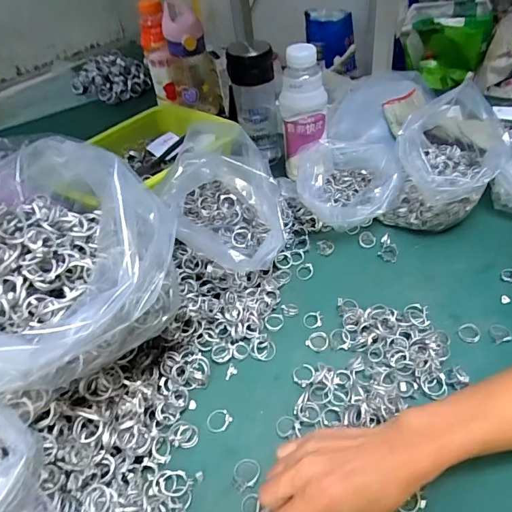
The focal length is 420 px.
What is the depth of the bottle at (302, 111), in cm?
61.2
